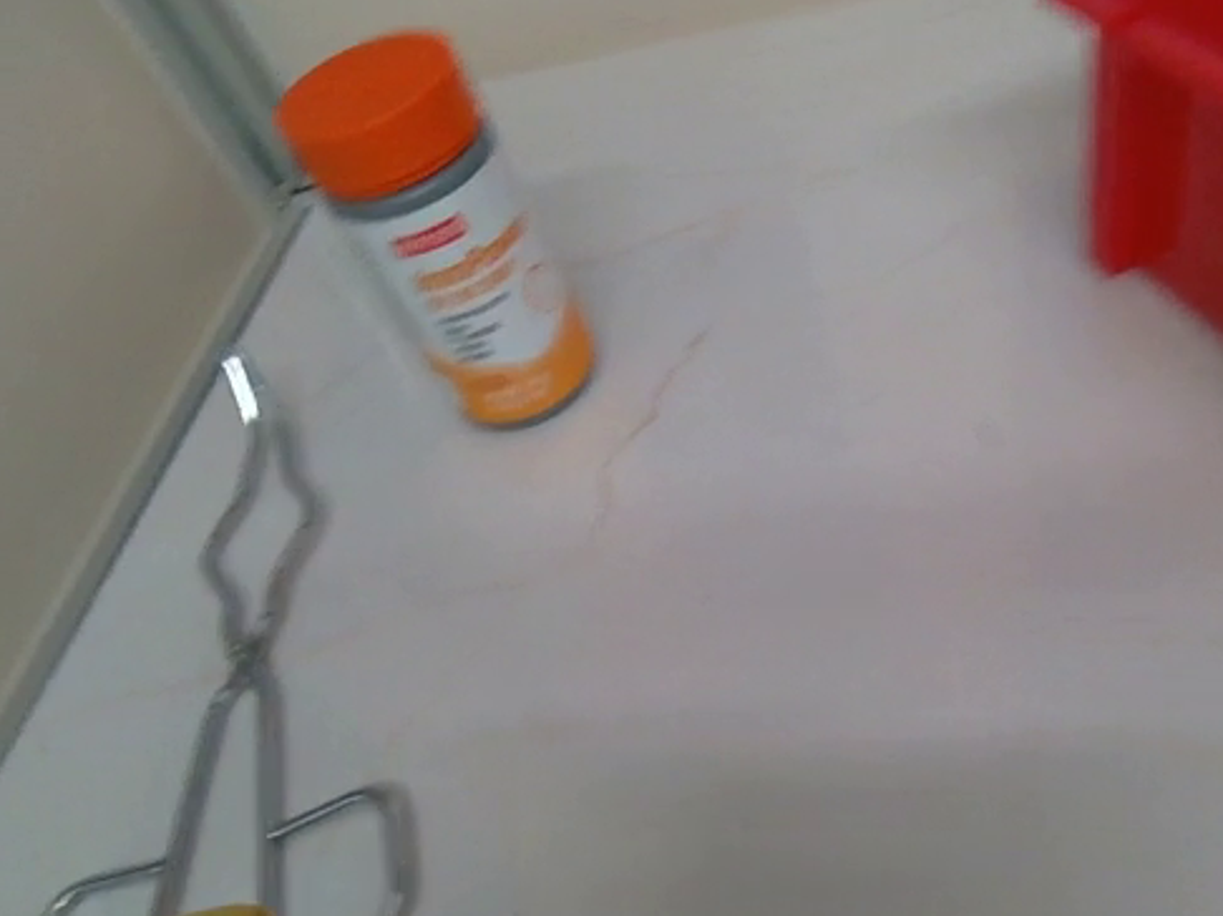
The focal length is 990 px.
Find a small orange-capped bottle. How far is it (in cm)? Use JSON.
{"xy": [388, 129], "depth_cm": 24.9}
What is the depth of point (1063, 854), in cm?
20.8
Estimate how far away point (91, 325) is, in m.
0.415
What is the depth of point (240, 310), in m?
0.454
